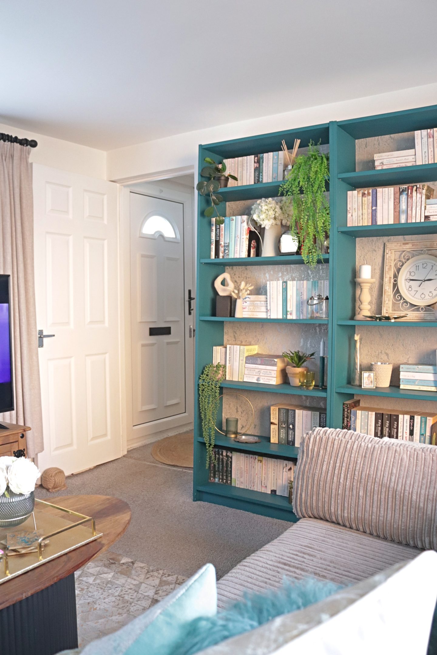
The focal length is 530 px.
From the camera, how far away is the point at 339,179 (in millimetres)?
2963

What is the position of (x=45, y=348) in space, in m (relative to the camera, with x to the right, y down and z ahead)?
(-1.25, 0.15, 3.86)

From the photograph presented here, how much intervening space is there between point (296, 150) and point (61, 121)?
165 centimetres

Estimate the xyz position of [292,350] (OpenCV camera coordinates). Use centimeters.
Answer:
(48, 15, 350)

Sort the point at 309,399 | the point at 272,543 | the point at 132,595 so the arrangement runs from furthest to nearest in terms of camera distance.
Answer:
the point at 309,399 > the point at 132,595 > the point at 272,543

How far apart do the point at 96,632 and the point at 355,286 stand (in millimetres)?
2245

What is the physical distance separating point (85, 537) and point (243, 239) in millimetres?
2090

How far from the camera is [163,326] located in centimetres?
517

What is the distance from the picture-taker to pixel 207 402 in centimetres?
347

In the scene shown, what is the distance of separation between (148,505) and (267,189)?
2153 mm

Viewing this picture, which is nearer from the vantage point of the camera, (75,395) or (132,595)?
(132,595)

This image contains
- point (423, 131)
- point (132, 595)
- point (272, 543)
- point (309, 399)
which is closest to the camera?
point (272, 543)

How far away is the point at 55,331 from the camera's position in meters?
3.94

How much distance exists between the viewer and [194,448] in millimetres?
3525

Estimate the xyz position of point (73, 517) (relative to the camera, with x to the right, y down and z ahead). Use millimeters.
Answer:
(-543, 711, 1998)

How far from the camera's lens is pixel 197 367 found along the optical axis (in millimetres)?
3508

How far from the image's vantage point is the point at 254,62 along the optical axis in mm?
2770

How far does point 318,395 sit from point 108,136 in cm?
251

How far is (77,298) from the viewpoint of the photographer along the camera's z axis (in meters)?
4.10

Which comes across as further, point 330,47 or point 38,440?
point 38,440

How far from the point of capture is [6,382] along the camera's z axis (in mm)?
3205

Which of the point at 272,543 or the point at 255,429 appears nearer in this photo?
the point at 272,543

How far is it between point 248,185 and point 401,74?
1038mm
